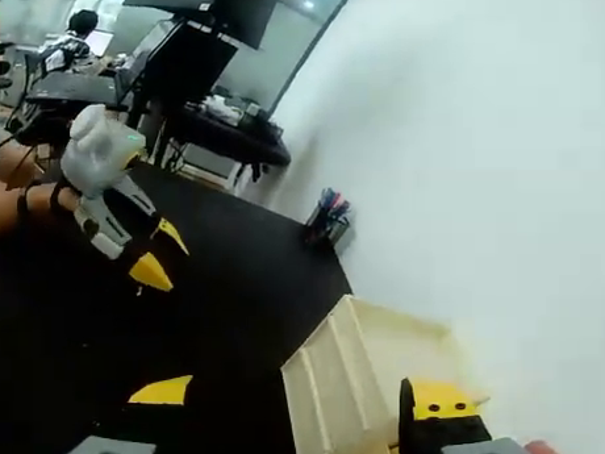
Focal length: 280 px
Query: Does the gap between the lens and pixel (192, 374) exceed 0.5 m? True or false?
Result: false
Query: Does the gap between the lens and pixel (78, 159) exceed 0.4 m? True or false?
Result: false
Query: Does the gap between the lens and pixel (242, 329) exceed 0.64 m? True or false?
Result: false
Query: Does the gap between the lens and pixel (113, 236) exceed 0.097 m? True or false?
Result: true
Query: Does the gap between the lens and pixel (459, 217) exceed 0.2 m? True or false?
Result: true
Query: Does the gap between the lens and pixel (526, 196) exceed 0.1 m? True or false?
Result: true
